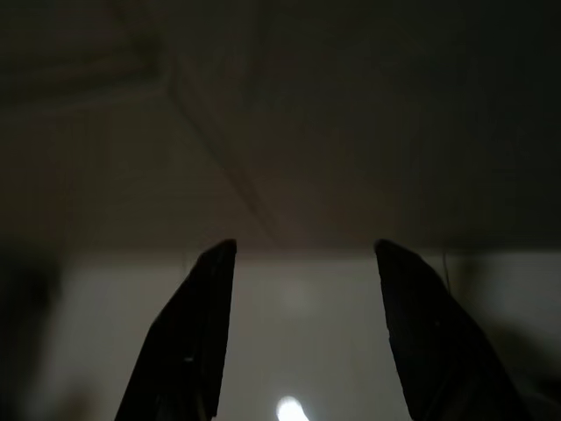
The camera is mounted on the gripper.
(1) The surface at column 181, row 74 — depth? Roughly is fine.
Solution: Close to 27 cm.
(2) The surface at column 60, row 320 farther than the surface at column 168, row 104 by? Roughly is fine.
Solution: By about 56 cm.
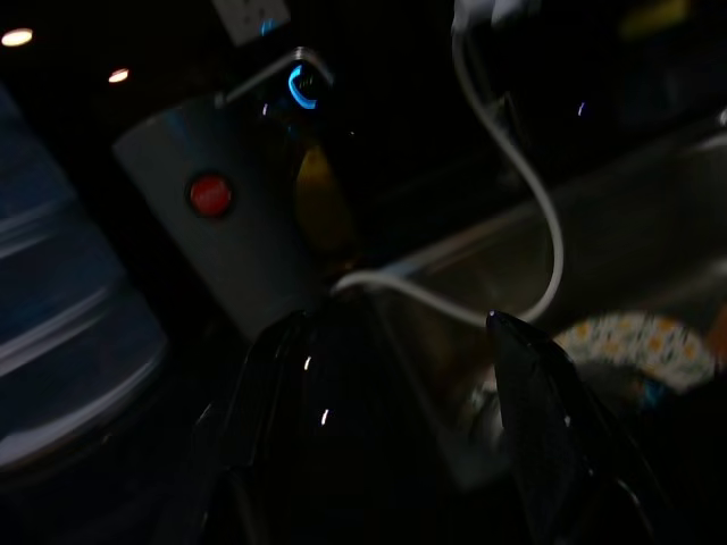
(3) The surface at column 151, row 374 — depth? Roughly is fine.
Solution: Close to 52 cm.
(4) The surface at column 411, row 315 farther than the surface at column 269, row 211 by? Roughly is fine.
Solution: By about 8 cm.
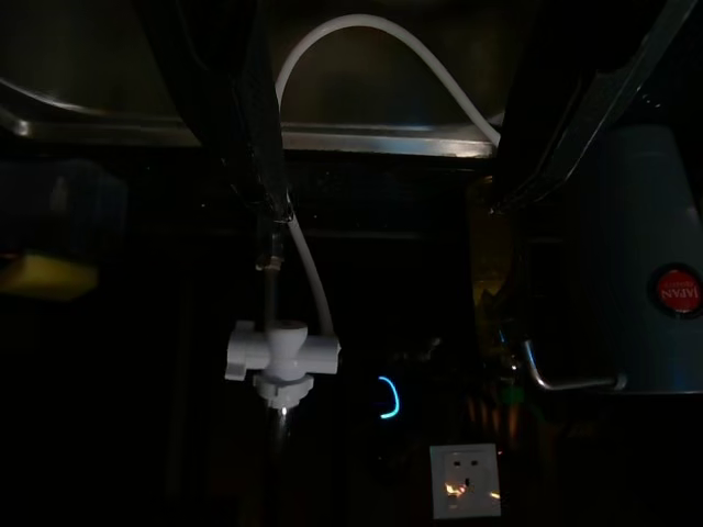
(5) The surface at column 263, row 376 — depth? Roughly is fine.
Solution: Close to 33 cm.
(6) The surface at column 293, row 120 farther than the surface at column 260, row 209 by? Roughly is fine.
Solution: By about 38 cm.
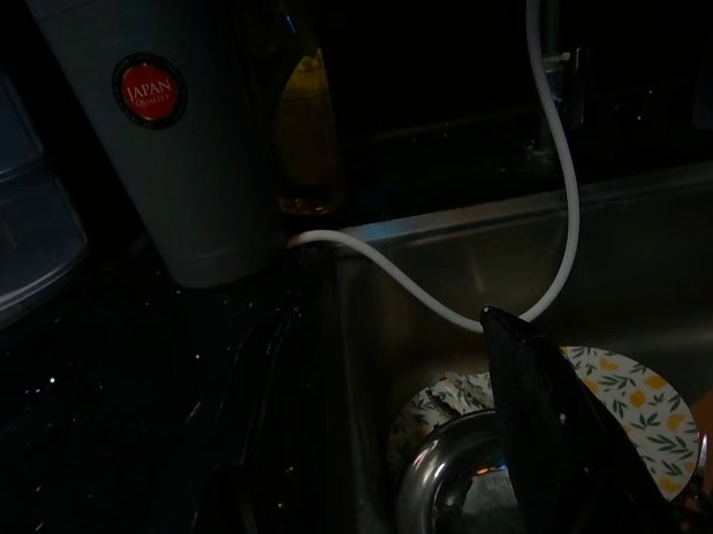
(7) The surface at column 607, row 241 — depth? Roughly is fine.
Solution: Close to 49 cm.
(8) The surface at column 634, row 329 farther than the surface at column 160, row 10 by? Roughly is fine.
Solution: By about 23 cm.
